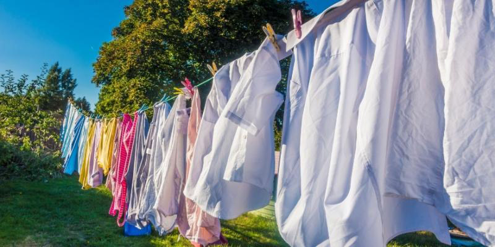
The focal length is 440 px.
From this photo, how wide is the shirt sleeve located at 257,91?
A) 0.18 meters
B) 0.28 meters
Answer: A)
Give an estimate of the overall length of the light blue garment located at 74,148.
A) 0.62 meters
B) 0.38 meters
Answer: A)
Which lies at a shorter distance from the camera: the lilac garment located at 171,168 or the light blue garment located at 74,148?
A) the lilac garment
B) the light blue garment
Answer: A)
